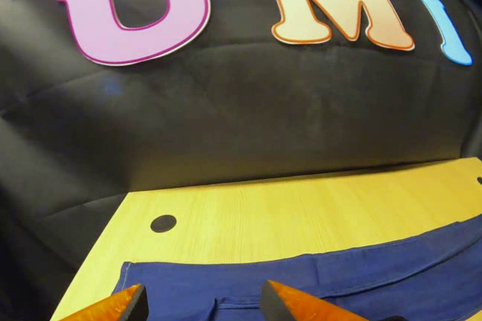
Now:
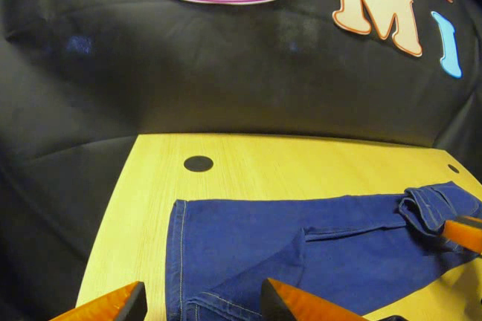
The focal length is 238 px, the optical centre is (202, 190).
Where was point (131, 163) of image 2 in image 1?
[111, 223]
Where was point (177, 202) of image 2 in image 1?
[124, 264]
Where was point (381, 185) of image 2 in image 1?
[366, 227]
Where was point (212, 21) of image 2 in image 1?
[145, 83]
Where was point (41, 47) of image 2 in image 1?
[25, 129]
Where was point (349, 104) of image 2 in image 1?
[331, 132]
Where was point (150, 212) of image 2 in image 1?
[108, 273]
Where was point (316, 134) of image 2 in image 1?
[301, 172]
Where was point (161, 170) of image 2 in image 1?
[130, 231]
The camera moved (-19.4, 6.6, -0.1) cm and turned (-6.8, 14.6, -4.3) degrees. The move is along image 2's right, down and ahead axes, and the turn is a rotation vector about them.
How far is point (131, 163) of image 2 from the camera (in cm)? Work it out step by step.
Match in image 1: (111, 223)
Lens distortion: too large to triangulate
Estimated depth ≈ 46.1 cm
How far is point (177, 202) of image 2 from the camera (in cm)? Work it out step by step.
Match in image 1: (124, 264)
Lens distortion: too large to triangulate
Estimated depth ≈ 35.8 cm
